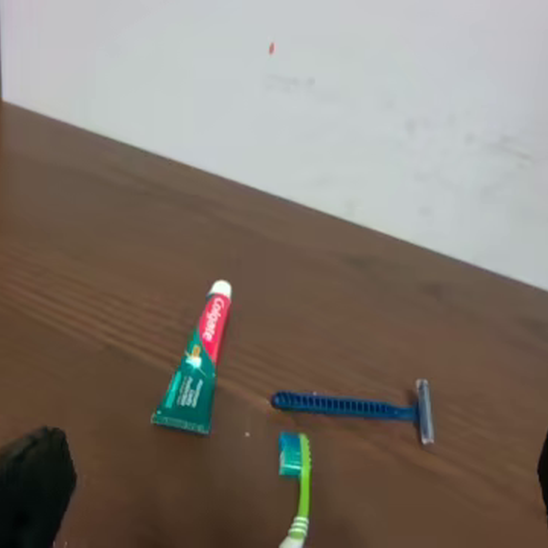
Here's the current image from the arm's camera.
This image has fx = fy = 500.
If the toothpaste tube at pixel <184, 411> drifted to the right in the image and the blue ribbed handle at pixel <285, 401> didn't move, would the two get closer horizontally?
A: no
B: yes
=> B
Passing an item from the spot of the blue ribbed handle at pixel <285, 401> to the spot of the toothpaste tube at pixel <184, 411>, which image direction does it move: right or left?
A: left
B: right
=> A
